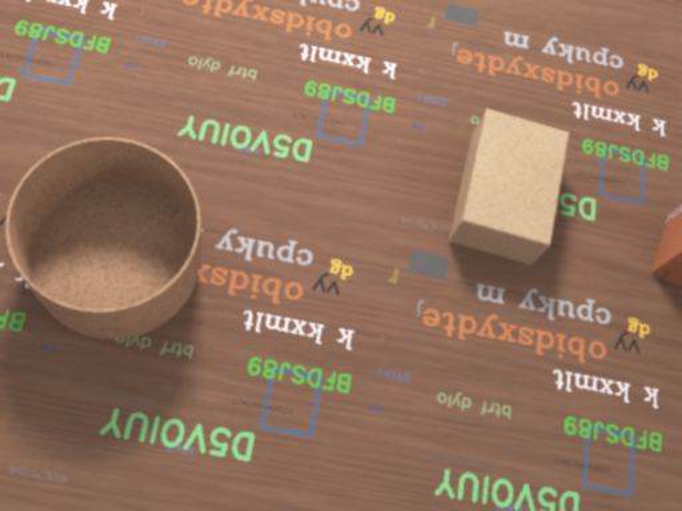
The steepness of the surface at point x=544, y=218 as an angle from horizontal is 0°.
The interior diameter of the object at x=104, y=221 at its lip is 9.6 cm.
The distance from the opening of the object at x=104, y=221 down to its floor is 5.2 cm.
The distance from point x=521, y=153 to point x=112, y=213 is 24.7 cm.
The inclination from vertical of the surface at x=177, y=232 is 90°.
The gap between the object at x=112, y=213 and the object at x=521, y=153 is 15.1 cm.
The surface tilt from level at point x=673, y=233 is 90°.
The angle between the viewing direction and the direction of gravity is 22°.
